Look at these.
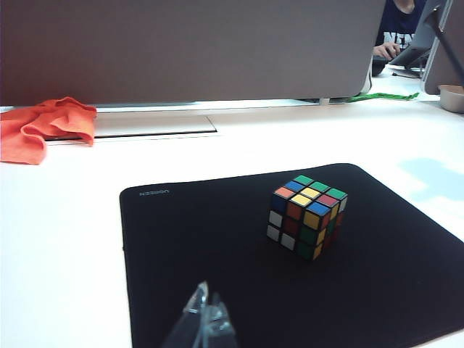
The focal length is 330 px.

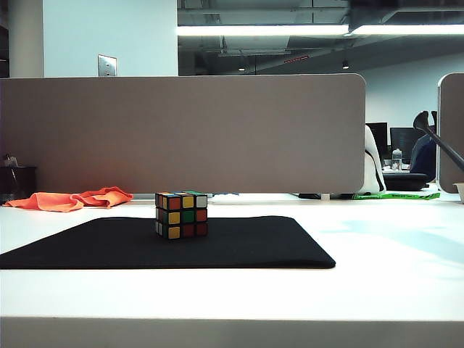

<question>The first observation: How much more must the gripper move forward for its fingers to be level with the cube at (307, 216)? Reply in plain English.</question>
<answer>Only counting the approach direction, the cube at (307, 216) is forward of the fingertip plane by 189 mm.</answer>
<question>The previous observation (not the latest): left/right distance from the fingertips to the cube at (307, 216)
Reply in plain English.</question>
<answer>The left/right gap between the gripper fingers and the cube at (307, 216) measures 72 mm to the right.</answer>
